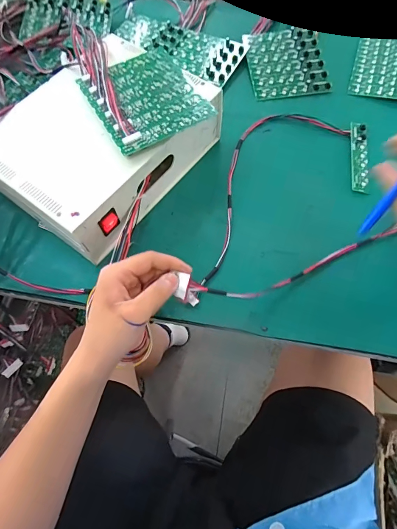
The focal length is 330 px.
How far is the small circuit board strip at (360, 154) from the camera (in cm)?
45.1
